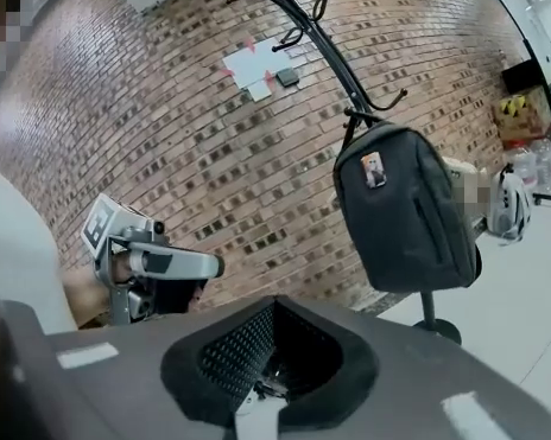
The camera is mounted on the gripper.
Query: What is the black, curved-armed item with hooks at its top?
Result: It is a coat stand.
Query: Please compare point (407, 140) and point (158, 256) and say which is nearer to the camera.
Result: point (158, 256)
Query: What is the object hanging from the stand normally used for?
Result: It is normally used for carrying belongings on a person's back.
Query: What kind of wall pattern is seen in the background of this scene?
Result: The wall has a brick pattern in browns and tans.
